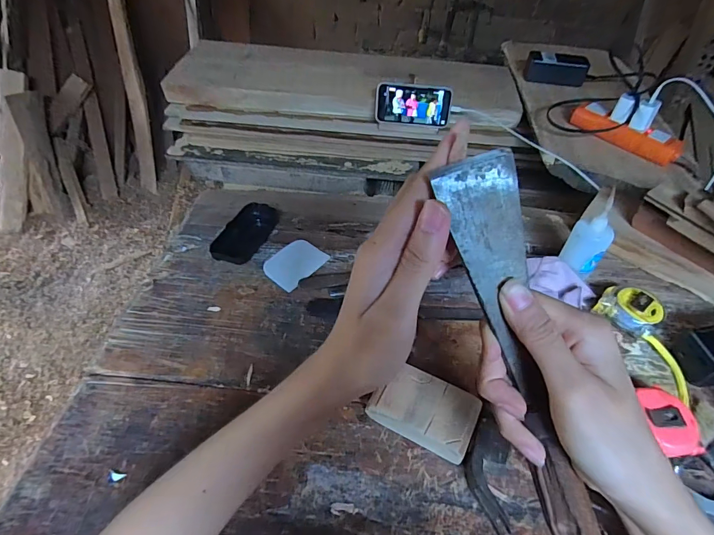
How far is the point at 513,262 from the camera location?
204 mm

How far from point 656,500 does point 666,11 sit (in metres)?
2.135

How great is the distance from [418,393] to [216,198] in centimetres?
43.9

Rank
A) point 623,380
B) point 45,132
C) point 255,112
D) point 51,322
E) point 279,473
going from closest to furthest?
point 623,380
point 279,473
point 255,112
point 51,322
point 45,132

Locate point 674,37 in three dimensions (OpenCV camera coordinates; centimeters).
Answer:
(134.3, -97.3, 158.7)

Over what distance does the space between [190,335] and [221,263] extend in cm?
11.4

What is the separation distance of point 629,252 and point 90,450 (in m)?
0.706

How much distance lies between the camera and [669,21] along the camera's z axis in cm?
156.1

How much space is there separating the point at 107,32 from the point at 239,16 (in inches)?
25.47

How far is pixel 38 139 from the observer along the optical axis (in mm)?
1747

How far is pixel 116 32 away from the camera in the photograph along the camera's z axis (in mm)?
1753

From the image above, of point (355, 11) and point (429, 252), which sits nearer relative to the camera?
point (429, 252)

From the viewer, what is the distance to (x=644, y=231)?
1.772 feet

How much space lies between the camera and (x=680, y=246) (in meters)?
0.508

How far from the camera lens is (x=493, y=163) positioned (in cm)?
19.6

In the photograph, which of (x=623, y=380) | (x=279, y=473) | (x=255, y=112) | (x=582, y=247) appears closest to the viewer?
(x=623, y=380)

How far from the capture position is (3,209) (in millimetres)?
1766

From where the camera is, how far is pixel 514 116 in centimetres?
83.0

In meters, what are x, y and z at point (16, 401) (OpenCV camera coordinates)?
(-1.051, 0.417, 1.267)

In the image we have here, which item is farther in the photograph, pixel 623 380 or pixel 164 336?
pixel 164 336

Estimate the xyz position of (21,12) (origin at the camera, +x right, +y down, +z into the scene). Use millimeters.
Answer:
(-1386, -1059, 1724)

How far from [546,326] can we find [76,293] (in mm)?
1802
